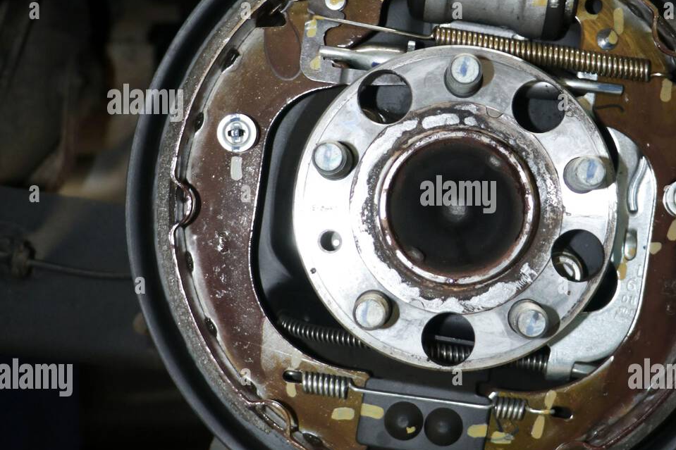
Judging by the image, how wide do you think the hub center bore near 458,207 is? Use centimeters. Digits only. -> 6.5
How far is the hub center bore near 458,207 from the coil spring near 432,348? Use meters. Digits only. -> 0.061
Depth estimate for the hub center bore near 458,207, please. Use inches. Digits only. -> 23.8
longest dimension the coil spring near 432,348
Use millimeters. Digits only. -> 117
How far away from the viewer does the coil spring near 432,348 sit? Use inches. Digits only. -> 23.5
